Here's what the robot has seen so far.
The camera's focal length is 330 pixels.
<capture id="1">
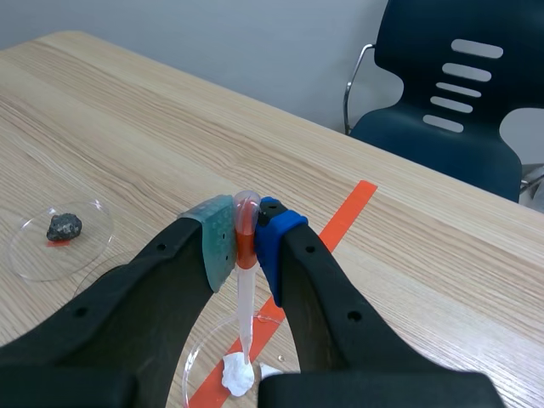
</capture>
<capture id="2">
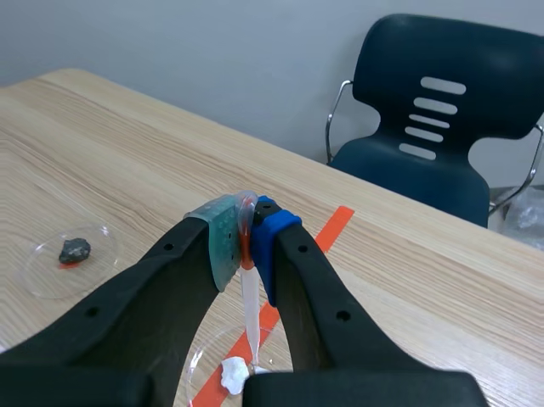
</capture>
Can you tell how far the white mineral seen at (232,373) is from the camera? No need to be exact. The camera is 263 millimetres from the white mineral seen at (232,373).
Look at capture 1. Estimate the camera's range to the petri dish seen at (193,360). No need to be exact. I'd estimate 243 millimetres.
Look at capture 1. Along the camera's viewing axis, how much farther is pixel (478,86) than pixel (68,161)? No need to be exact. Roughly 396 millimetres.
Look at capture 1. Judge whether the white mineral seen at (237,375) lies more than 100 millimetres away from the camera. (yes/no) Yes.
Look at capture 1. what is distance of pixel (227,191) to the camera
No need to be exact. It's 359 millimetres away.
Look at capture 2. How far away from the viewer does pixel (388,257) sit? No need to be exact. It's roughly 366 millimetres from the lens.
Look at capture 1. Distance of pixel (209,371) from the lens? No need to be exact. The camera is 237 millimetres from pixel (209,371).
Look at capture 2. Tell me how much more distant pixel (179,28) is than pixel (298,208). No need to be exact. It's 509 millimetres deeper.
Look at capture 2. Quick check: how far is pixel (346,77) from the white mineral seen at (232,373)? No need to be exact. They're about 889 millimetres apart.
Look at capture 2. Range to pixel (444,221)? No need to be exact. Depth: 406 millimetres.
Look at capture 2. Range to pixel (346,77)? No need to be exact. About 959 millimetres.
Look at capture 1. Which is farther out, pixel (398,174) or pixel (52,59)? Pixel (52,59).
